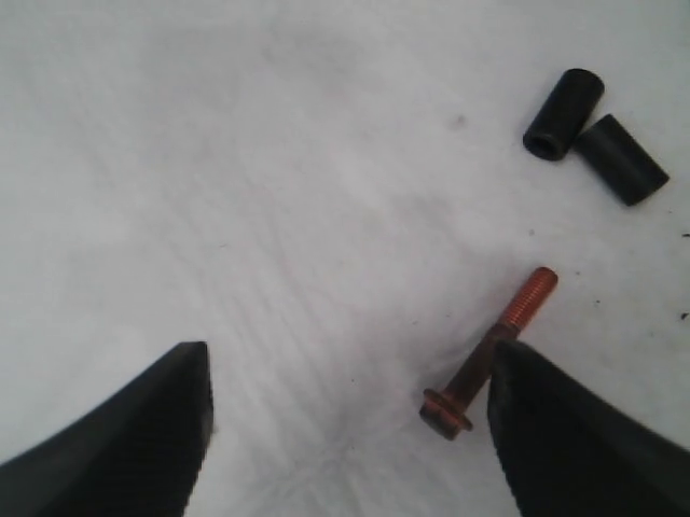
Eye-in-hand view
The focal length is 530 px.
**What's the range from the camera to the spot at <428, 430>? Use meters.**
Maybe 0.199 meters.

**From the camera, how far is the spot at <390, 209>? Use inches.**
The depth is 8.5 inches.

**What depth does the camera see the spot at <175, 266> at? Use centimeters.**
20.9 centimeters from the camera.

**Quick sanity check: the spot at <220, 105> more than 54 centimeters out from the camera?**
no

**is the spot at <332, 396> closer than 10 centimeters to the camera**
no

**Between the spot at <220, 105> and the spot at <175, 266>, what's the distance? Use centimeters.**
Approximately 7.0 centimeters.

